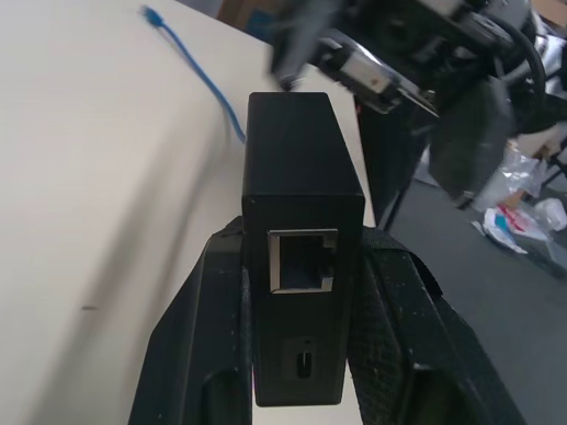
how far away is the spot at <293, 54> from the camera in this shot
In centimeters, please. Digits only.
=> 13.2
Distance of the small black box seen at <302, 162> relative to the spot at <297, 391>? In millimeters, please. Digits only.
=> 48
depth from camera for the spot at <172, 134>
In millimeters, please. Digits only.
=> 339
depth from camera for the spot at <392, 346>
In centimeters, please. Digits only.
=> 6.4
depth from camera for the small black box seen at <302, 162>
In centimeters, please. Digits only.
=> 8.3
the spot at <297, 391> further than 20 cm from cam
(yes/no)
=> No
